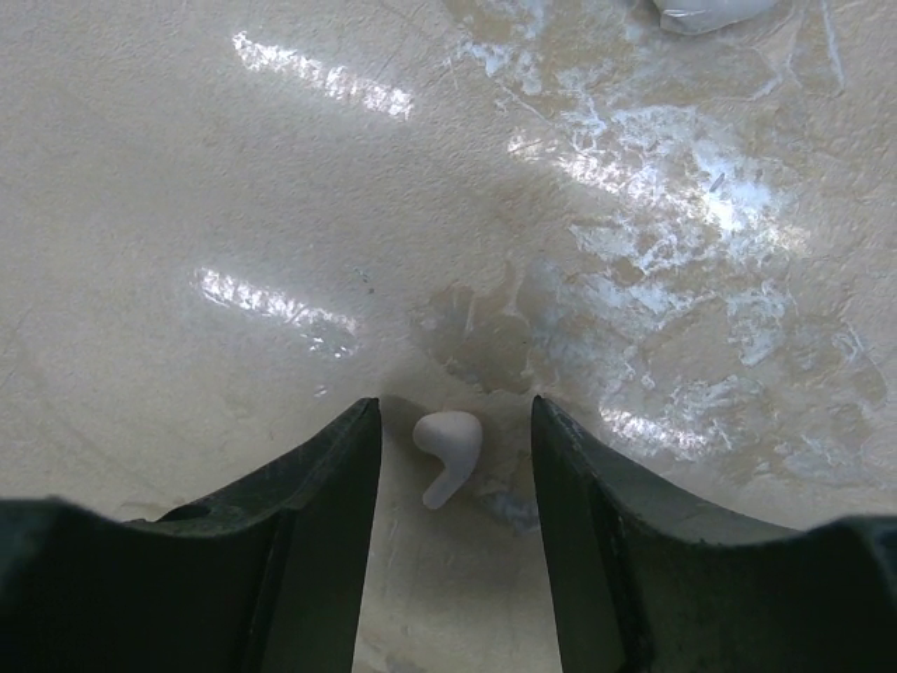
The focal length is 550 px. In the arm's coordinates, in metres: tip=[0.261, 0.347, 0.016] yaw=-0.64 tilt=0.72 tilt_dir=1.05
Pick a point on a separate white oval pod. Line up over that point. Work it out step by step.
Separate white oval pod: pixel (450, 435)
Going straight down, the gripper lands at: (456, 407)
Gap right in the picture ≈ -0.001 m
Gap up in the picture ≈ -0.007 m
Picture right, in the arm's axes = (cos(yaw), sin(yaw)) = (cos(-0.64), sin(-0.64)) = (0.802, -0.597)
Picture up, in the arm's axes = (-sin(yaw), cos(yaw)) = (0.597, 0.802)
Move = gap right × picture right + gap up × picture up = -0.001 × (0.802, -0.597) + (-0.007) × (0.597, 0.802) = (-0.005, -0.005) m
Goal = tip + move = (0.261, 0.347) + (-0.005, -0.005) = (0.256, 0.342) m
Distance to move = √((-0.005)² + (-0.005)²) = 0.007 m
Lined up to begin with (within 0.02 m)? 0.007 < 0.02, so yes
